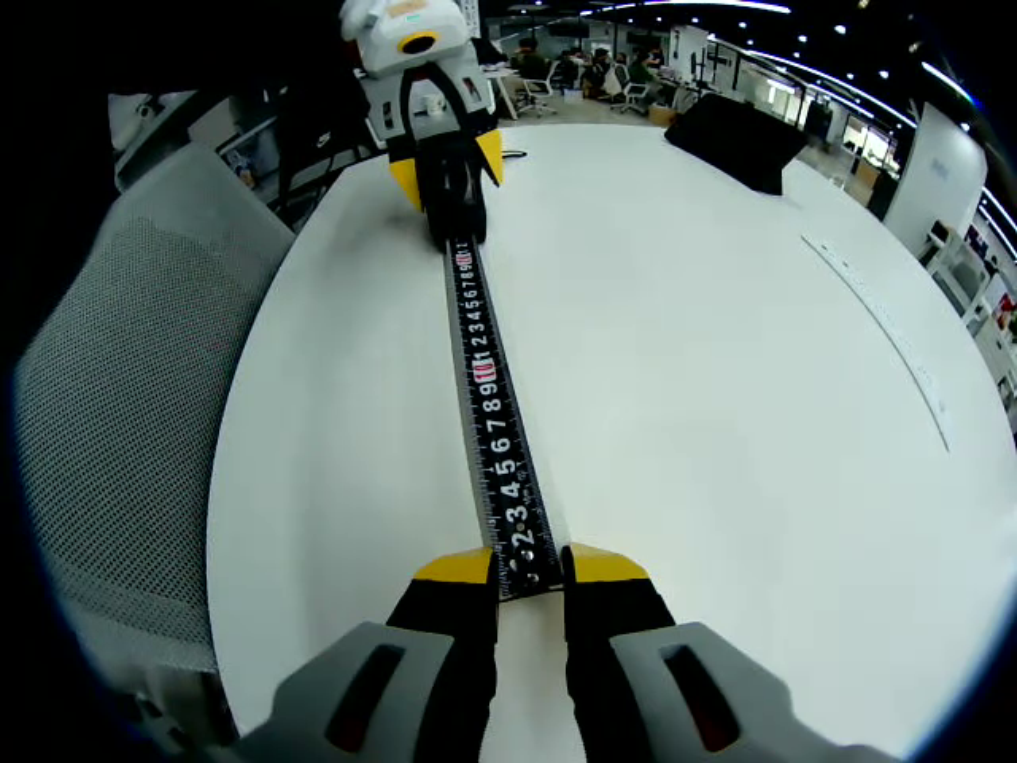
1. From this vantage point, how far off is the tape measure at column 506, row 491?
13.1 centimetres
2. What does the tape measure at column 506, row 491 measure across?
2.6 centimetres
